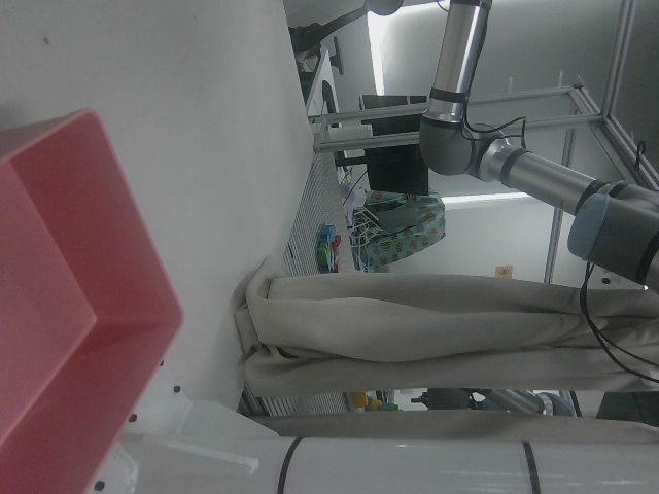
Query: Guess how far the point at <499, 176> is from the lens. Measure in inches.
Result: 42.5 inches
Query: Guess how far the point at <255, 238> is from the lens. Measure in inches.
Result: 40.3 inches
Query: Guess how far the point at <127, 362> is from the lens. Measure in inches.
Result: 18.2 inches
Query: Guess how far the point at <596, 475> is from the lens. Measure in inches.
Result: 18.4 inches
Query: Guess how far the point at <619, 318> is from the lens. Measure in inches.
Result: 34.0 inches
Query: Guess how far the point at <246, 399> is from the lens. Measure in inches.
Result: 39.3 inches
